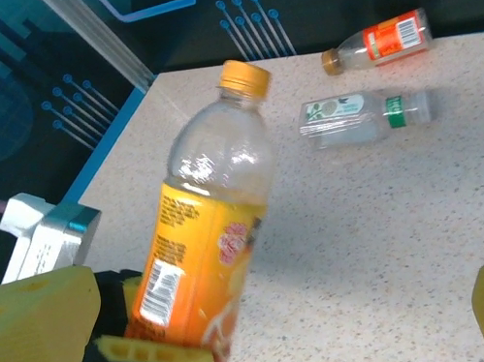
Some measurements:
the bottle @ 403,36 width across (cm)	6
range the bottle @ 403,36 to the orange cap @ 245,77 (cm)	37
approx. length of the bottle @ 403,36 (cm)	16
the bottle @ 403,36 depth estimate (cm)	52
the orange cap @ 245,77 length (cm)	3
